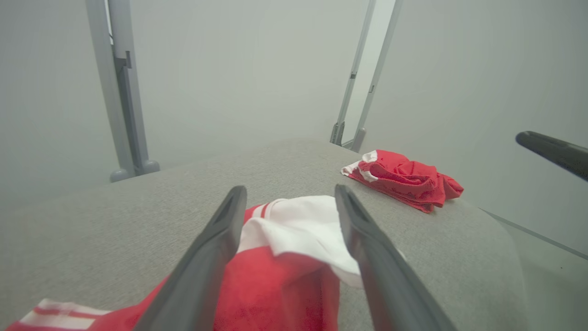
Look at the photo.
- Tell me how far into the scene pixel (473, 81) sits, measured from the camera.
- About 840 mm.
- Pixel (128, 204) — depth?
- About 263 mm.
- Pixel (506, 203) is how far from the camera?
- About 874 mm.
